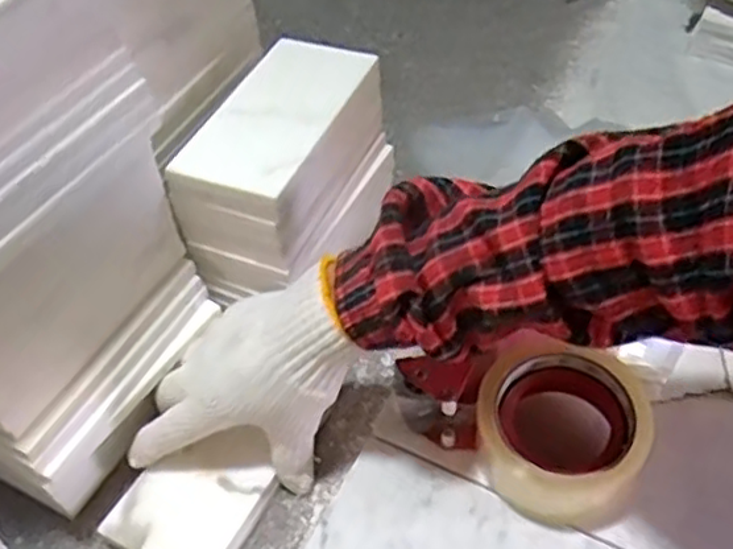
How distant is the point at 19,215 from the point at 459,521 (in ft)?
0.98

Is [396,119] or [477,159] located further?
[396,119]

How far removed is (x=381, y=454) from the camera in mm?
490

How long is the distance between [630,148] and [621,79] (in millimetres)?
485

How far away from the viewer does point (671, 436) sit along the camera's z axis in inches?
19.39

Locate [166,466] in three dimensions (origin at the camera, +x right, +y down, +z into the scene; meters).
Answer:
(-0.123, 0.118, 0.476)

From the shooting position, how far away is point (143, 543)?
0.45 meters

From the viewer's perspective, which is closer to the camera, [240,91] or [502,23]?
[240,91]

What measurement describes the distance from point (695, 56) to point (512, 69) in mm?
180

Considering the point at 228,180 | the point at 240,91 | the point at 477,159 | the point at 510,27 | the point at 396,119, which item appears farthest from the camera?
the point at 510,27

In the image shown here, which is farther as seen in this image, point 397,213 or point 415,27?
point 415,27

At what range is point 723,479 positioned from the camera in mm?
481

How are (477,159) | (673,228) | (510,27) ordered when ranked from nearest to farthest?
1. (673,228)
2. (477,159)
3. (510,27)

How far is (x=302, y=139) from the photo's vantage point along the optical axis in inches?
18.58

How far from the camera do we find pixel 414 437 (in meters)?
0.50

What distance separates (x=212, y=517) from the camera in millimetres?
458

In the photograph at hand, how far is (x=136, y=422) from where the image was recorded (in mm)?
492

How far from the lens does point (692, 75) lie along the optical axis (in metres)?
0.74

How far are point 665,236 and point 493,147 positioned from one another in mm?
367

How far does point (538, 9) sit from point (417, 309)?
0.59 meters

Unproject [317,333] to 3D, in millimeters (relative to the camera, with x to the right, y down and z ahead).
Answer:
(-26, 31, 407)

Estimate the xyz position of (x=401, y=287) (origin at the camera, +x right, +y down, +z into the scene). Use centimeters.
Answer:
(1.7, 0.6, 36.7)

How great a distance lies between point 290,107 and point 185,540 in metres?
0.27
